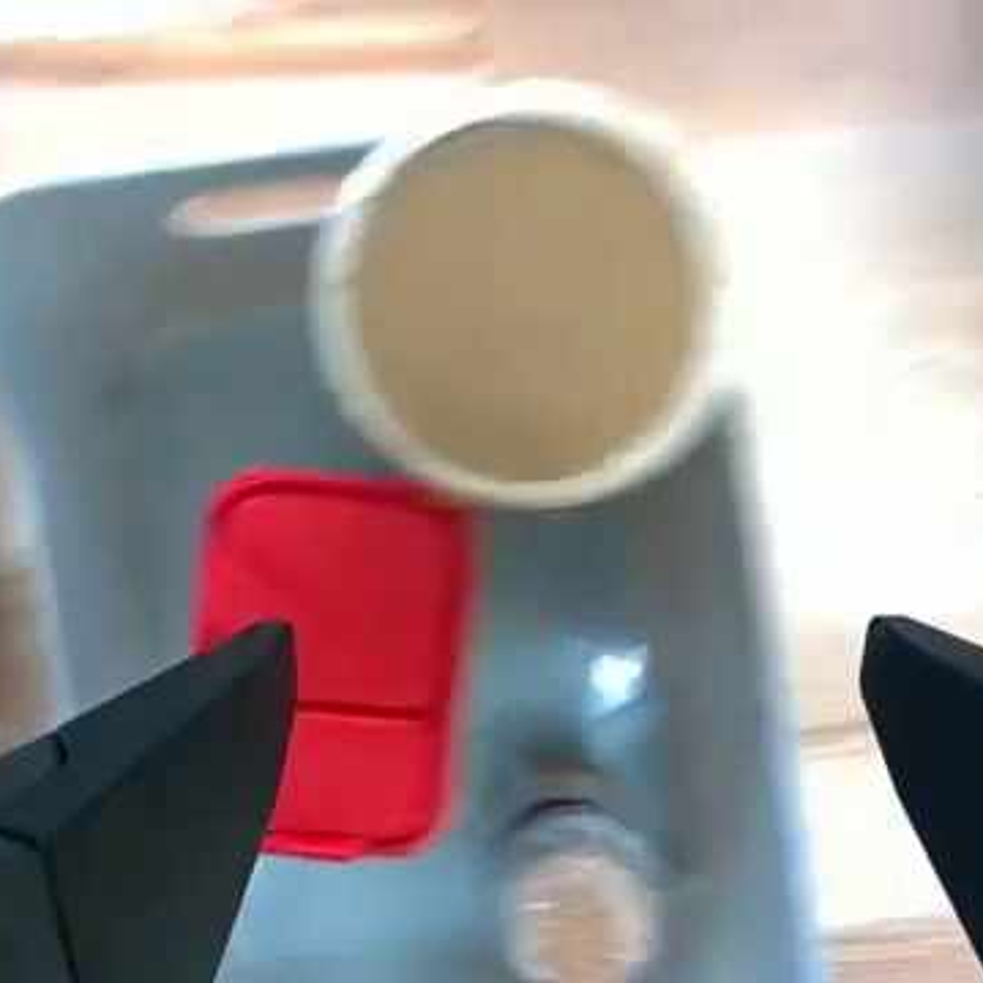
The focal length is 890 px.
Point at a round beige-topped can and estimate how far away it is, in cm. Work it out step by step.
Pixel: (517, 296)
Edges: (336, 396), (708, 217)
Size in the image = √((708 - 336)² + (396 - 217)²) = 413 px
True size ≈ 5.8 cm
Distance from the camera = focal length · true size / size in the image = 890 · 5.8 / 413 = 12.5 cm
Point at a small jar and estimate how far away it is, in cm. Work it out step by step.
Pixel: (561, 916)
Edges: (503, 892), (659, 892)
Size in the image = 659 - 503 = 156 px
True size ≈ 3.2 cm
Distance from the camera = focal length · true size / size in the image = 890 · 3.2 / 156 = 18.3 cm
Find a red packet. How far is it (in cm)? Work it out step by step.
Pixel: (326, 659)
Edges: (309, 856), (345, 475)
Size in the image = √((345 - 309)² + (856 - 475)²) = 383 px
True size ≈ 6.6 cm
Distance from the camera = focal length · true size / size in the image = 890 · 6.6 / 383 = 15.3 cm
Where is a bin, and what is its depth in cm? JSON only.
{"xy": [768, 681], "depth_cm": 17.1}
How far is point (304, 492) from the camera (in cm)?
15.2
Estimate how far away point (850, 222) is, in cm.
24.2
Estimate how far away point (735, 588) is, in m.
0.184
